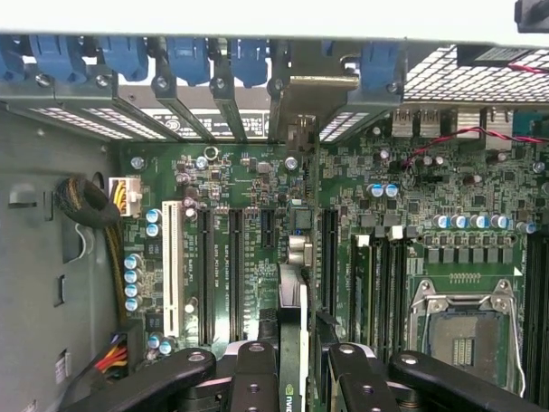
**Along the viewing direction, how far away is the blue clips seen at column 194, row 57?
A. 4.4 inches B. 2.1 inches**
A.

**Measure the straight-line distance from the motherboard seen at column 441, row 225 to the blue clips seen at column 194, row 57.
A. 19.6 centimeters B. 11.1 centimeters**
A.

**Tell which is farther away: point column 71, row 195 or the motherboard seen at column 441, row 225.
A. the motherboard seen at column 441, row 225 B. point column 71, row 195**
A.

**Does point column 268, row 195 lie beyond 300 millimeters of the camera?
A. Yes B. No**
B.

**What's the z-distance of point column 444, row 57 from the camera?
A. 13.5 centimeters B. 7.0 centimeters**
A.

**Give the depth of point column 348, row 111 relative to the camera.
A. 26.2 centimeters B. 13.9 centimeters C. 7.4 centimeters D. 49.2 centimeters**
B.

